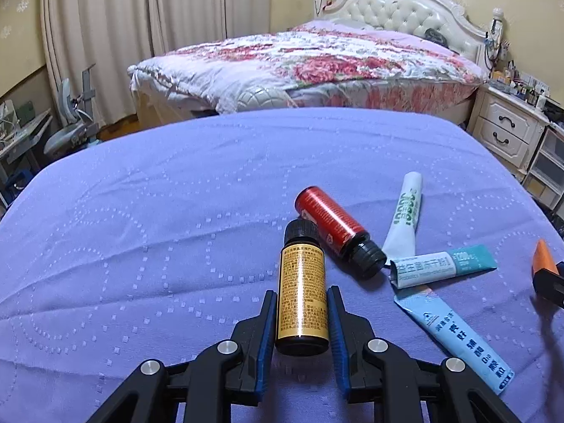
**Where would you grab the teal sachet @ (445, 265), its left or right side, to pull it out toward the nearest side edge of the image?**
right

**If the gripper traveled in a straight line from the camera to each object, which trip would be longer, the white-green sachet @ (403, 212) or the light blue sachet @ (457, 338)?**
the white-green sachet

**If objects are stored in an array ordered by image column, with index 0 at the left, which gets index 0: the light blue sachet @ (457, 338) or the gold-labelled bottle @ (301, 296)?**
the gold-labelled bottle

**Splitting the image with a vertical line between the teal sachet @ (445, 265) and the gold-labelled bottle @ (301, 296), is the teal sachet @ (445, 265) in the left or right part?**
right

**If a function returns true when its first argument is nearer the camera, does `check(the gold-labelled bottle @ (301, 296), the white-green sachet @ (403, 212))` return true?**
yes

